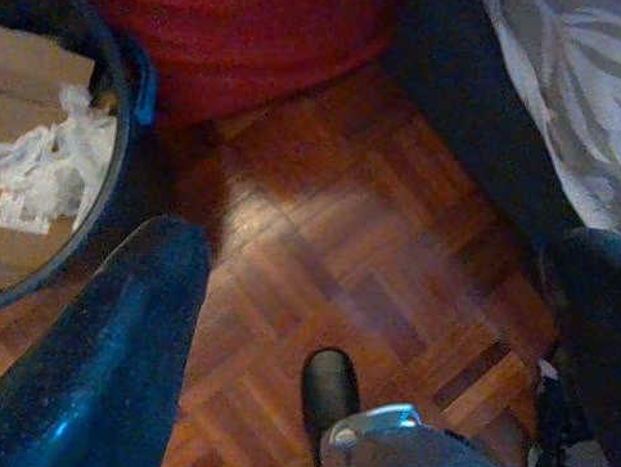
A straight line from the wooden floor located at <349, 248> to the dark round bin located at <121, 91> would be 356 millimeters long.
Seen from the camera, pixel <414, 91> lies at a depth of 636 millimeters.
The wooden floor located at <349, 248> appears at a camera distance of 664 millimeters.
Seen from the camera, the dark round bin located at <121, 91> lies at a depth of 390 millimeters.
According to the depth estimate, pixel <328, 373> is 637 millimeters from the camera.
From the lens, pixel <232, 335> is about 657 millimeters away.
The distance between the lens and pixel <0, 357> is 654 millimeters.
